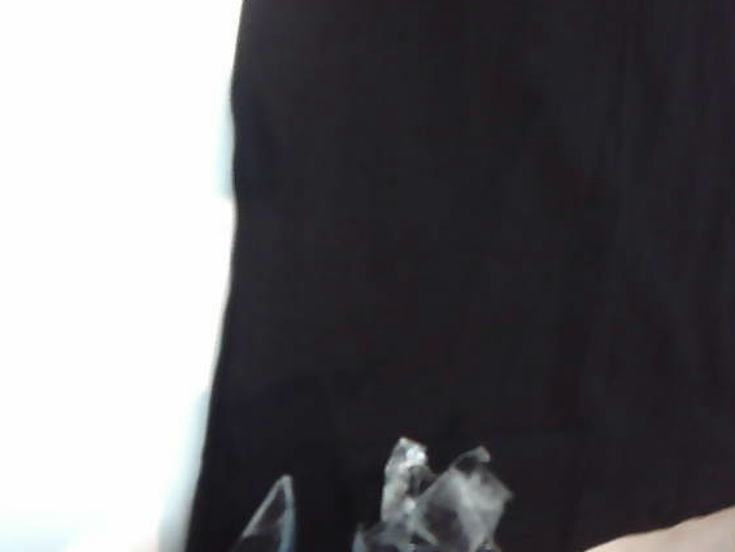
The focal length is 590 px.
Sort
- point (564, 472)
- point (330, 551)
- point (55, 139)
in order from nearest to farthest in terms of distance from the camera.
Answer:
point (55, 139) < point (330, 551) < point (564, 472)

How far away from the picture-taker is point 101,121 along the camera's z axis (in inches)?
4.18

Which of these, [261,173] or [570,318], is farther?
[570,318]

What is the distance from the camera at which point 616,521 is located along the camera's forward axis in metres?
0.225

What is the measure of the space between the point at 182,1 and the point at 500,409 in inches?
5.50

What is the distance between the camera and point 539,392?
192 mm

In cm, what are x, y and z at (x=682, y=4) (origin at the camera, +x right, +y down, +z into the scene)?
(11.3, -9.7, 20.7)

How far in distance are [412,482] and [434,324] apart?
4.5 centimetres

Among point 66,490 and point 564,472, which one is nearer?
point 66,490

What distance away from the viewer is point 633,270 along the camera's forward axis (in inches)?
8.32

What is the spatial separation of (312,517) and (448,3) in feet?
0.434

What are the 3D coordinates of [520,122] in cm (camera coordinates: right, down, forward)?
(4.4, -4.4, 16.9)

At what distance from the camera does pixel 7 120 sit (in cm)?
9.8

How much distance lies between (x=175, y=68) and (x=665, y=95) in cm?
17.5

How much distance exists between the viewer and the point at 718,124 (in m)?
0.236

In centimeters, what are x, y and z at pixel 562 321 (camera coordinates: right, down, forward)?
(6.5, 1.5, 19.4)

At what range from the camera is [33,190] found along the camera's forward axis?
0.333 feet

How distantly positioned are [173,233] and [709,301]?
0.230 metres

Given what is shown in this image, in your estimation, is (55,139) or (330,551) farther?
(330,551)

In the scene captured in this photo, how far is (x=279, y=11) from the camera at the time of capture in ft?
0.400

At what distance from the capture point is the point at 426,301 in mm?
159

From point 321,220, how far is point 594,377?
0.126 metres

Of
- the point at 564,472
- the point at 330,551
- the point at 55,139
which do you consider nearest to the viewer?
the point at 55,139
